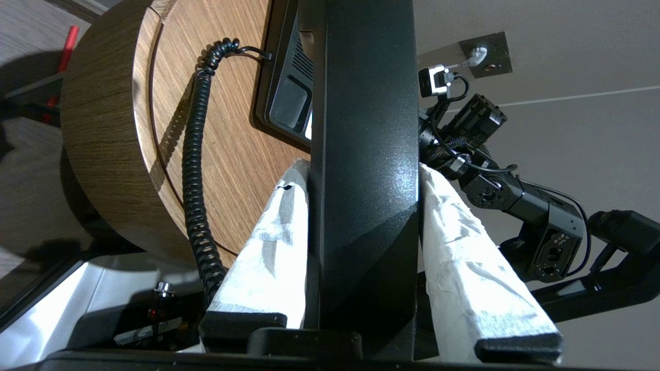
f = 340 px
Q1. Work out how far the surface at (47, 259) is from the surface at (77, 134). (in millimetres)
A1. 521 mm.

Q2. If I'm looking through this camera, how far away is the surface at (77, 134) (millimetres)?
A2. 333 mm.

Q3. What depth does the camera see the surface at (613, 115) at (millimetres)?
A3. 848 mm.

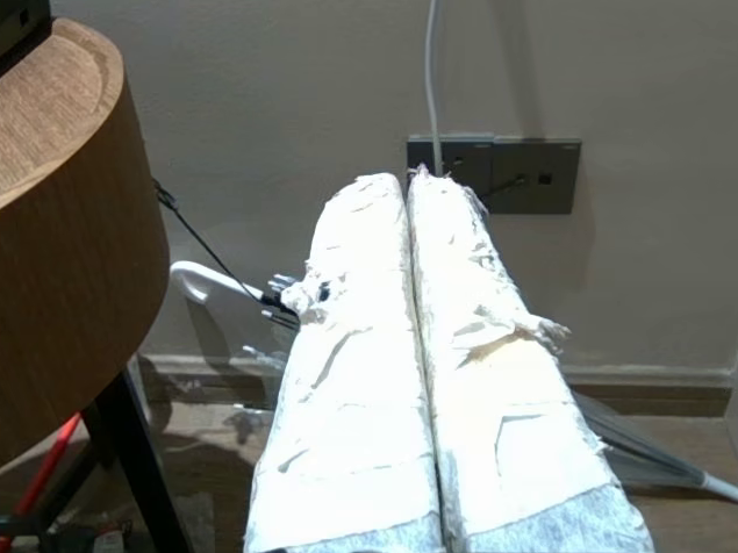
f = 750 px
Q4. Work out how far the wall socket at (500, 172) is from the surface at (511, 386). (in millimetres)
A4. 717 mm.

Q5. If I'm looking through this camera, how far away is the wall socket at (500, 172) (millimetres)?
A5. 778 mm.

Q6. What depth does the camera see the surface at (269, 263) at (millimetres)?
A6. 889 mm.

